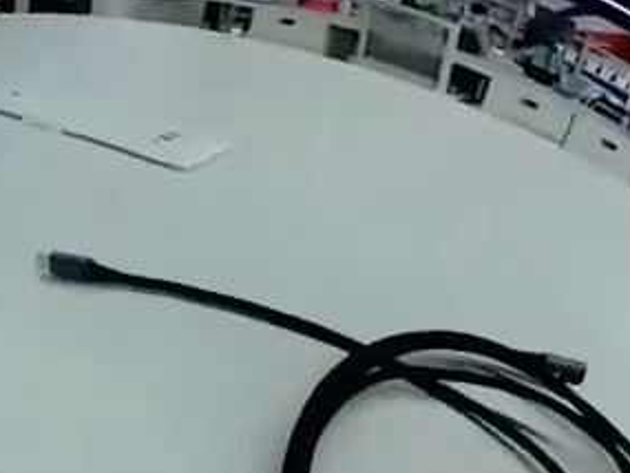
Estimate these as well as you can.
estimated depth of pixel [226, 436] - 13.7 cm.
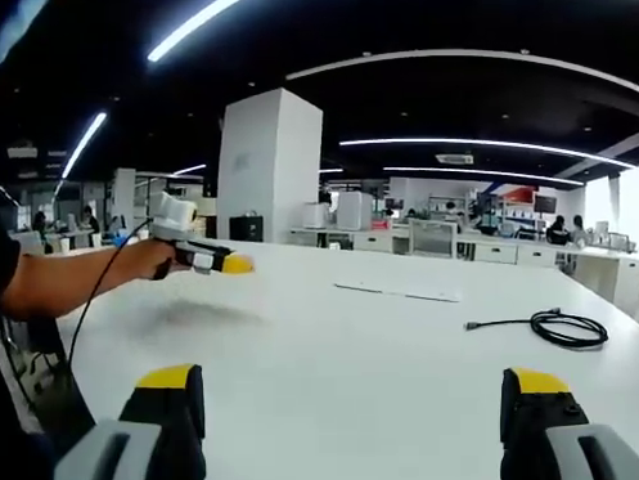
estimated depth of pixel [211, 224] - 377.7 cm.
